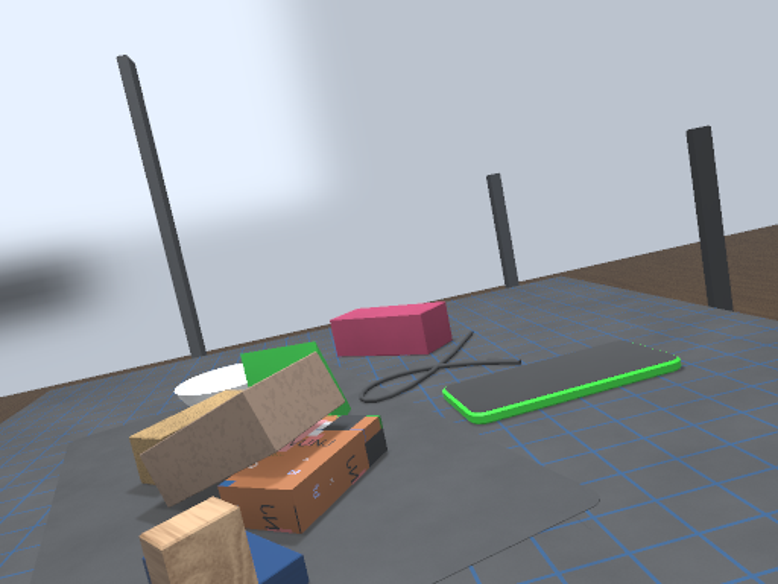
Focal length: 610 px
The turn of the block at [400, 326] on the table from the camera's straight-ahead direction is 54 deg.
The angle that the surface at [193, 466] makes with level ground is 90 deg.
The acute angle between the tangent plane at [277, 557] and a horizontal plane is 0 deg.
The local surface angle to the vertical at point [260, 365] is 0 deg.
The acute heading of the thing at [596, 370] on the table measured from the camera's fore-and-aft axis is 79 deg.
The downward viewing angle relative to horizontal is 8 deg.
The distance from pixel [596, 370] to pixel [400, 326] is 23 cm.
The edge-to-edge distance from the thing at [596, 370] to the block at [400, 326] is 13 cm.
